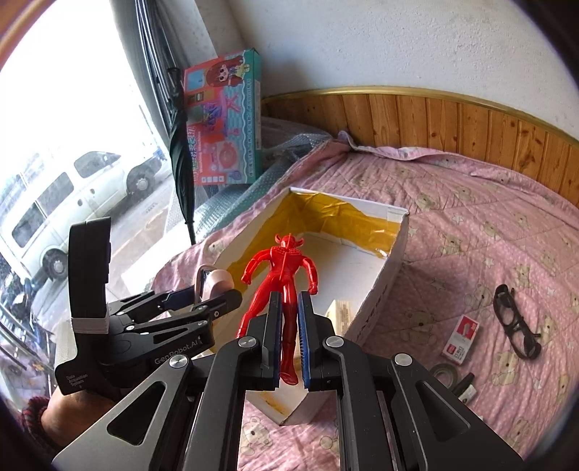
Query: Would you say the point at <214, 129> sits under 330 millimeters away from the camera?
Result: no
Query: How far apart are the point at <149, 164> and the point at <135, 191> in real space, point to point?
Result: 634 millimeters
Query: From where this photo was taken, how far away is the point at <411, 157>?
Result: 542 millimeters
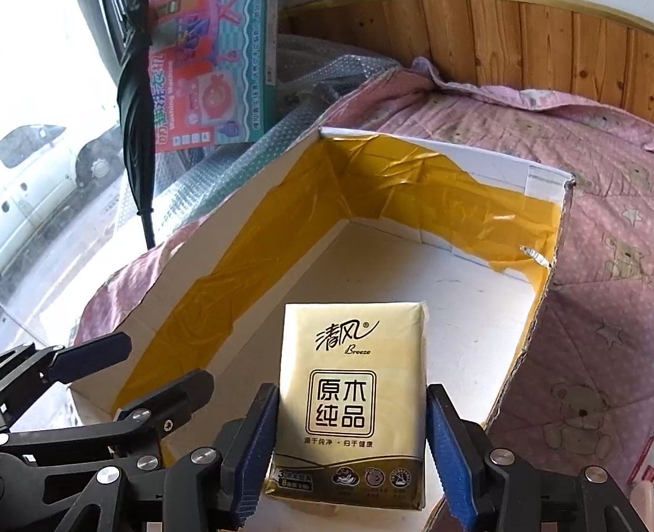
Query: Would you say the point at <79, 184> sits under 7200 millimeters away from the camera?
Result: yes
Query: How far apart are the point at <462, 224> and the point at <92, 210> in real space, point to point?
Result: 4258 millimeters
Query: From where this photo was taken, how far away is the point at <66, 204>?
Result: 3140 millimeters
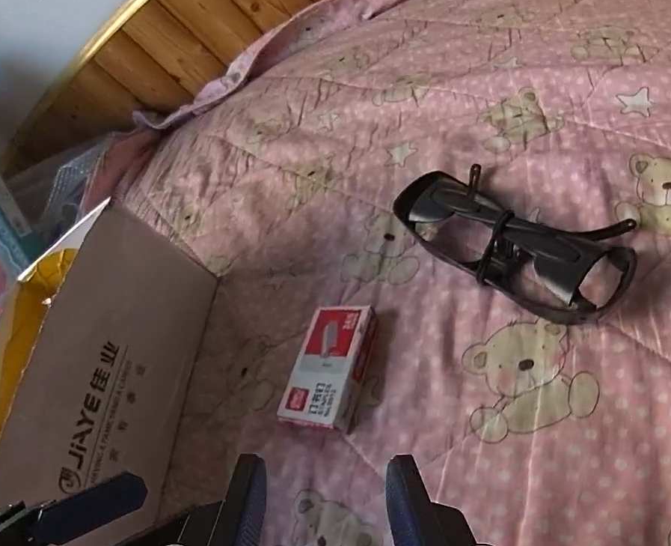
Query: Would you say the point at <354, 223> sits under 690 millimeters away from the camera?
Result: yes
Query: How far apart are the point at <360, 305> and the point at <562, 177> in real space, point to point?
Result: 139 millimeters
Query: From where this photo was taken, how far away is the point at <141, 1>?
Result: 557 millimeters
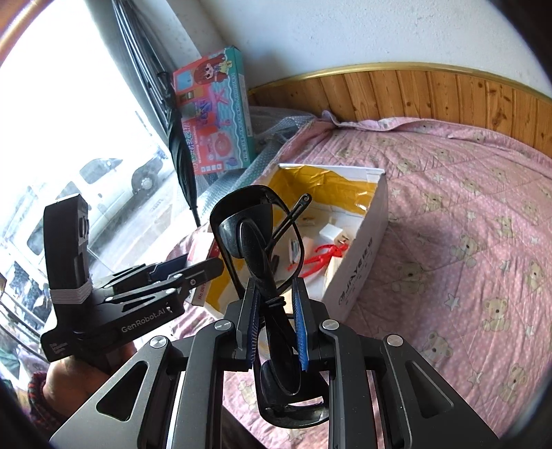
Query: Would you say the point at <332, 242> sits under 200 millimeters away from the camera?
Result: no
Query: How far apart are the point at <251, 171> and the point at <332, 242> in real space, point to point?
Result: 417 millimeters
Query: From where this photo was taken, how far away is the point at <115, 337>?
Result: 90 millimeters
